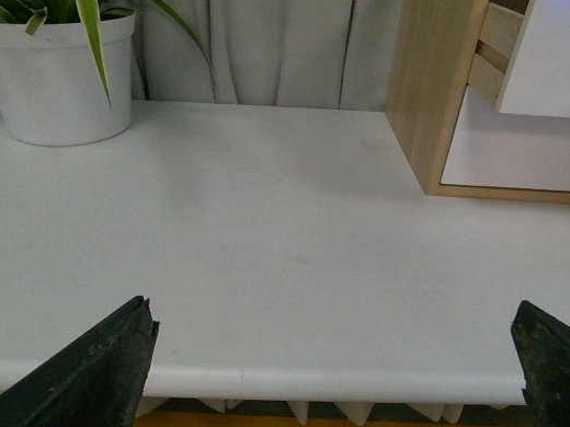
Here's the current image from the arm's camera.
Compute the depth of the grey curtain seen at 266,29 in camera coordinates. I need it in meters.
0.607 m
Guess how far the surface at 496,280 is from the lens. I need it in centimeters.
34.3 cm
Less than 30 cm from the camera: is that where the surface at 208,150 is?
no
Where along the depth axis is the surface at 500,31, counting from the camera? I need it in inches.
13.0 in
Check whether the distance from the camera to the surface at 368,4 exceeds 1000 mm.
no
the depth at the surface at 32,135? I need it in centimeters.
50.0 cm
